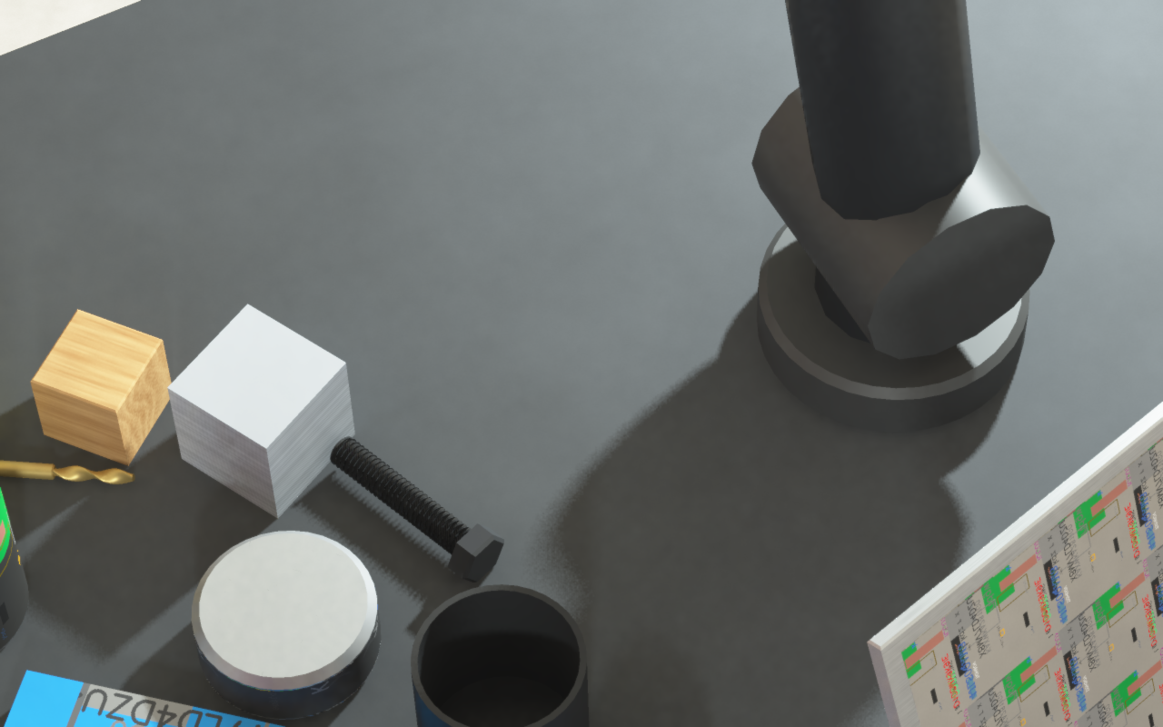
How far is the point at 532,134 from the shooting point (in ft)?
5.829

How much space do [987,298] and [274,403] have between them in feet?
1.103

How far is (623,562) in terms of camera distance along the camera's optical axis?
1.625 metres

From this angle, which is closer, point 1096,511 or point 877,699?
point 1096,511

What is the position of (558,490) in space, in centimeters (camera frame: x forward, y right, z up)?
(165.0, -1.1, -6.1)

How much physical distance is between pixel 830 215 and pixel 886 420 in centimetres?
12.0

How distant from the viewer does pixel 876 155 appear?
4.998ft

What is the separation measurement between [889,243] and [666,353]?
6.82 inches

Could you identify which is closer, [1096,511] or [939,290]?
[1096,511]

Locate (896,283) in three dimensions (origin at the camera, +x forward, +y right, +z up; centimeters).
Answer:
(156.4, 14.3, 3.6)

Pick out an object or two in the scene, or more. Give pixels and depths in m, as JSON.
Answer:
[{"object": "bolt", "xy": [421, 511], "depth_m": 1.621}, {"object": "can", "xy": [286, 624], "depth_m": 1.568}]

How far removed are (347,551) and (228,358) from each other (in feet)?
0.363

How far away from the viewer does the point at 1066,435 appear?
1.662 metres

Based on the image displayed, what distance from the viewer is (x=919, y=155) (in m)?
1.527

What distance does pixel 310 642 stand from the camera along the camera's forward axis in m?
1.562

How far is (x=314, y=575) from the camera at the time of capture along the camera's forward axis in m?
1.583

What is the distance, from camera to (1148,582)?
4.753 feet

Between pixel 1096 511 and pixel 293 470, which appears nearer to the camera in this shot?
pixel 1096 511
